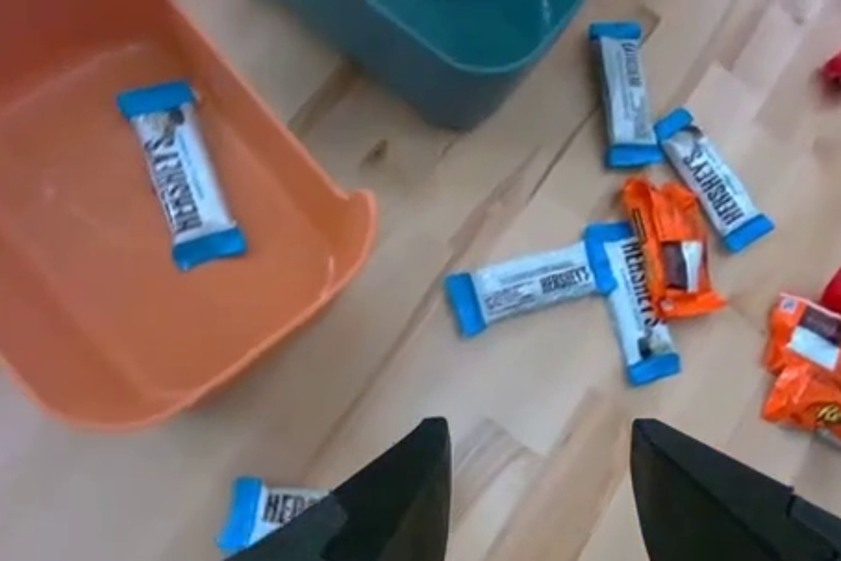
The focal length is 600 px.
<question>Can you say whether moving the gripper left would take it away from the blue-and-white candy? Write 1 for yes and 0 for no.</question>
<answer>0</answer>
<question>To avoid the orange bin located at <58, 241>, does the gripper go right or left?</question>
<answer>right</answer>
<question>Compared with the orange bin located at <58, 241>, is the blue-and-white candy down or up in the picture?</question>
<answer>down</answer>
